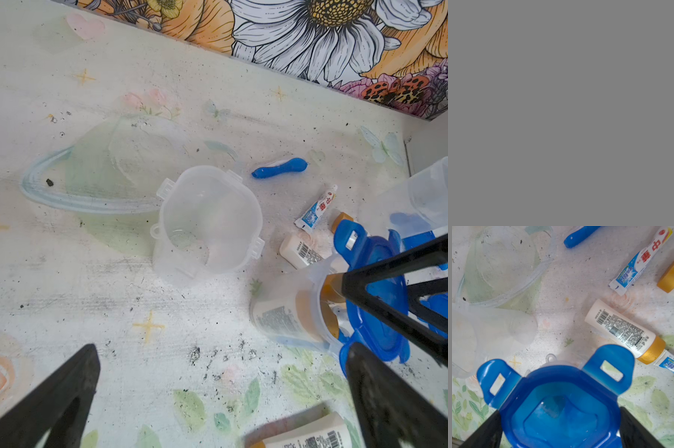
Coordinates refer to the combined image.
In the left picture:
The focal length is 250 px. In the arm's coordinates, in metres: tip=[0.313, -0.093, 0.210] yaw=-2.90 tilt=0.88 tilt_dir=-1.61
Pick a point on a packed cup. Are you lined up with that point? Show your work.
Packed cup: at (286, 314)
Spot straight below the gripper: (167, 334)
Error right in the picture ≈ 0.097 m
Error up in the picture ≈ 0.017 m
Picture right, in the arm's axes = (cos(yaw), sin(yaw)) = (cos(-2.90), sin(-2.90)) = (-0.971, -0.239)
Picture up, in the arm's axes = (-sin(yaw), cos(yaw)) = (0.239, -0.971)
Move = error right × picture right + error up × picture up = 0.097 × (-0.971, -0.239) + 0.017 × (0.239, -0.971) = (-0.090, -0.040) m
New position = tip + move = (0.313, -0.093) + (-0.090, -0.040) = (0.223, -0.133) m
Distance to move = √((-0.090)² + (-0.040)²) = 0.098 m
Lined up (within 0.02 m)? 0.098 ≥ 0.02, so no
